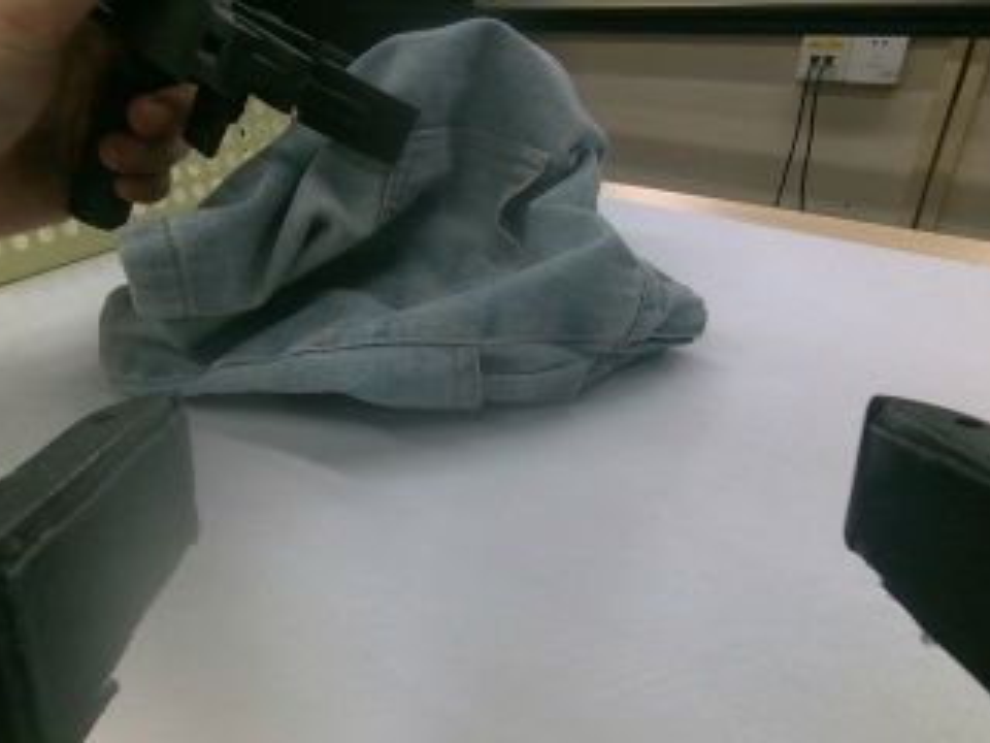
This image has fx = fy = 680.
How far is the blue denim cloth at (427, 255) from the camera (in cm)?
26.8
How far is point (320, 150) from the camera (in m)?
0.25
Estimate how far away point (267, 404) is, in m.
0.27
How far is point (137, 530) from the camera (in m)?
0.07
